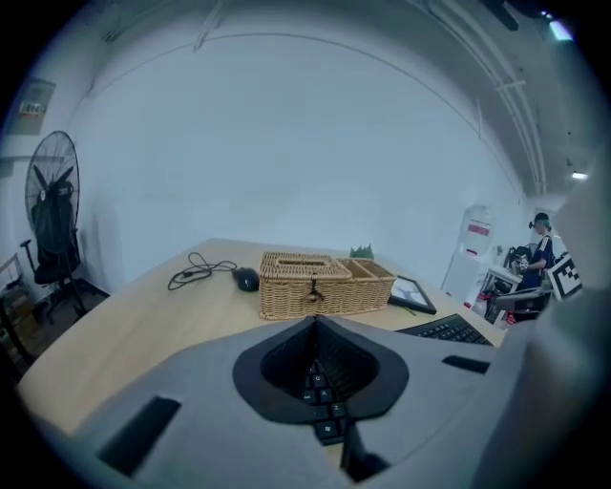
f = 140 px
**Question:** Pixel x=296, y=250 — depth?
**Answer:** About 671 mm from the camera.

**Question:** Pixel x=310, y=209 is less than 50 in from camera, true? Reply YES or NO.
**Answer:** YES.

